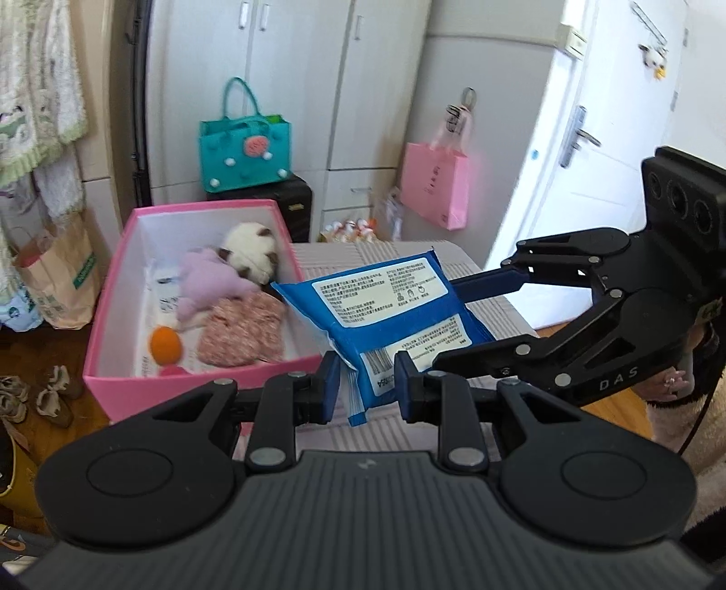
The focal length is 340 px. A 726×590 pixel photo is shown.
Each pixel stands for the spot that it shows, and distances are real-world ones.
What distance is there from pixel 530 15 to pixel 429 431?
1.116 meters

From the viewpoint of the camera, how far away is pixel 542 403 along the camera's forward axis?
0.082 meters

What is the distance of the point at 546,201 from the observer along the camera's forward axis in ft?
3.283

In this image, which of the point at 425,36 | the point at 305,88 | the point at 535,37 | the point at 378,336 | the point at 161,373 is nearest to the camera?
the point at 378,336

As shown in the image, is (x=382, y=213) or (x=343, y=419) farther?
(x=382, y=213)

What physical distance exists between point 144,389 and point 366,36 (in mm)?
1301

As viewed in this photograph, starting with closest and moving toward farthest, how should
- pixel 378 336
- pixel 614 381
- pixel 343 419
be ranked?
pixel 614 381 → pixel 378 336 → pixel 343 419

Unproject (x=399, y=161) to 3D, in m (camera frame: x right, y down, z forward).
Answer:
(0.155, -0.533, 1.451)

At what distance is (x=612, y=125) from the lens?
888mm

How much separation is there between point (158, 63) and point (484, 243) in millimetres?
1239

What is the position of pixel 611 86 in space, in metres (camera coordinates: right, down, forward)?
(0.840, -0.664, 0.780)

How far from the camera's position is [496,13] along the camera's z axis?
0.811 m

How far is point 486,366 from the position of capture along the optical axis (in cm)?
15.7

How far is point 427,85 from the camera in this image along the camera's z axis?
4.005 feet

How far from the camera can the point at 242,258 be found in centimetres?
41.4

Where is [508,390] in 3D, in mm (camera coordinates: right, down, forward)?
(43, 33, 91)

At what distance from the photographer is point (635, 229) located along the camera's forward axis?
1.317 m

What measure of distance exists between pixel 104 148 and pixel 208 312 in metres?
1.048

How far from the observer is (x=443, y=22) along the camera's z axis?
1.049 meters

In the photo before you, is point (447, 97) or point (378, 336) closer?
point (378, 336)

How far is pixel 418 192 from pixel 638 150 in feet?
3.348

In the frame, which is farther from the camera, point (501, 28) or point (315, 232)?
point (315, 232)

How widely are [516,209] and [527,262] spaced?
0.886m
